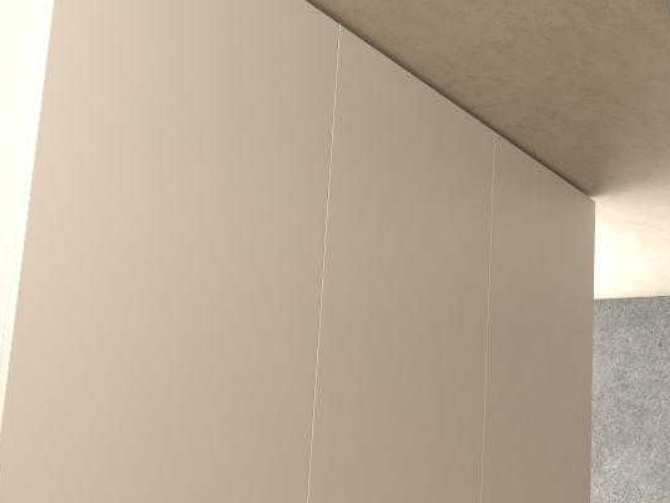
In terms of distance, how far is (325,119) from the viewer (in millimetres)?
2460

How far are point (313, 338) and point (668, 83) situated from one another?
1.15m

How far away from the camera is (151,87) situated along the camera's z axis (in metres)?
2.01

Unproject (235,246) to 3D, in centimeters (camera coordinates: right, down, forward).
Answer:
(-19, -1, 217)

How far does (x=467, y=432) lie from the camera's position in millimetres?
2911

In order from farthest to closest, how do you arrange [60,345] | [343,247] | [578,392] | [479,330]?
[578,392], [479,330], [343,247], [60,345]

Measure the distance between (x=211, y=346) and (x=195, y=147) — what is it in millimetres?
373

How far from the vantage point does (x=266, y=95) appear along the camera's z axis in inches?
90.1

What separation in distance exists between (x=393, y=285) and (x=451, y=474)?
0.55m

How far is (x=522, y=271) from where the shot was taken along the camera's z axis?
10.7 feet

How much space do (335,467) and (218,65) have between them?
89 centimetres

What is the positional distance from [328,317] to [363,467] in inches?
14.1

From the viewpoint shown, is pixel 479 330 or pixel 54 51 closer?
pixel 54 51

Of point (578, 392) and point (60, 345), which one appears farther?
point (578, 392)

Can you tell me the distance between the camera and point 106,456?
1.85 metres

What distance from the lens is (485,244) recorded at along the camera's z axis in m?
3.08

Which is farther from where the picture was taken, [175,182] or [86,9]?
[175,182]

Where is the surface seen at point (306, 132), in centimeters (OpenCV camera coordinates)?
(-6, -25, 240)

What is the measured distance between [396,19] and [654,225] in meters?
1.98

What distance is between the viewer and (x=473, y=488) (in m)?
2.92

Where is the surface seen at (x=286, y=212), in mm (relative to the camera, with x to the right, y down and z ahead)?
(-100, -80, 2314)

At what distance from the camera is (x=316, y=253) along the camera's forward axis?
2.39 m

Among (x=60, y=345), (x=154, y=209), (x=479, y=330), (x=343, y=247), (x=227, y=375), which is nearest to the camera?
(x=60, y=345)
